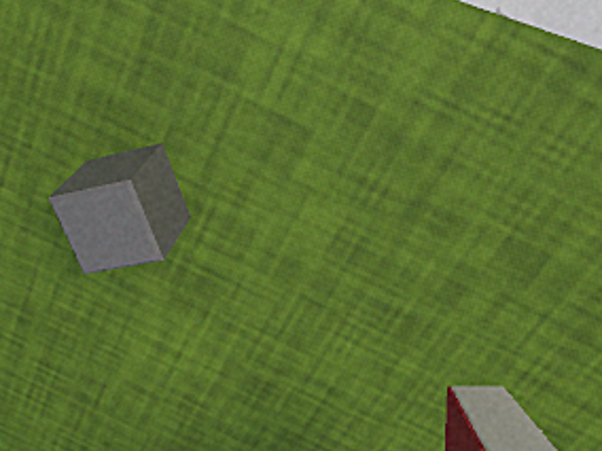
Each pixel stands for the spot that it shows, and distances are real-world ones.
A straight line from the spot at pixel (535, 210) to the spot at pixel (437, 348) would be 42 millimetres long.
Of the spot at pixel (54, 445) and the block @ (121, 210), the more distant from the viewpoint is the spot at pixel (54, 445).
Between the spot at pixel (1, 403) and the spot at pixel (367, 161), the one that lies farther from the camera is the spot at pixel (1, 403).
The block @ (121, 210) lies at a distance from the spot at pixel (54, 445) of about 105 millimetres.
The spot at pixel (1, 403) and the spot at pixel (367, 161) are 133 millimetres apart.
The range from the camera to the spot at pixel (535, 210) is 154 millimetres.
